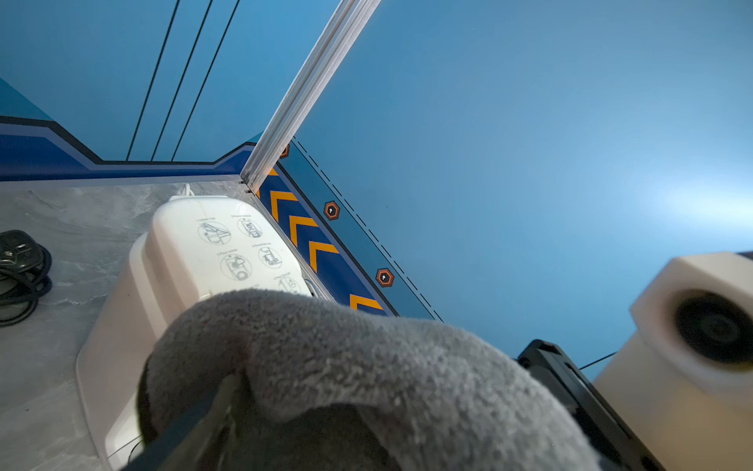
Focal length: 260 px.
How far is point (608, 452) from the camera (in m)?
0.103
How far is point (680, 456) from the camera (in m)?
0.096
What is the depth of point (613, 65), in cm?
40.1
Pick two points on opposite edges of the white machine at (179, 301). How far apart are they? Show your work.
True span ≈ 25.8 cm
Edges: (79, 392), (268, 222)
Span in pixels = sqrt((268 - 79)^2 + (392 - 222)^2) = 254 px
